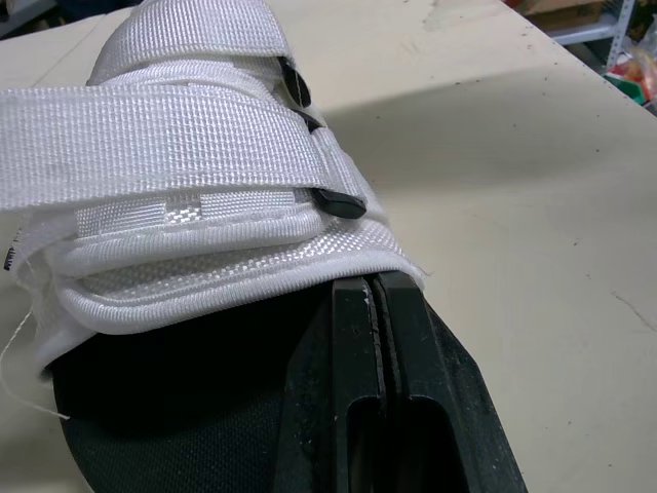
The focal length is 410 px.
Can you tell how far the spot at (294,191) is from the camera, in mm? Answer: 88 mm
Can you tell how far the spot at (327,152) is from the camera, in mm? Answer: 106 mm
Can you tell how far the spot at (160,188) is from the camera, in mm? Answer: 78 mm
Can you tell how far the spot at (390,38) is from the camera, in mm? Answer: 274 mm
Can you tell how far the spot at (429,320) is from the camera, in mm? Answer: 69 mm
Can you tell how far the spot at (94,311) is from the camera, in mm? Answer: 79 mm
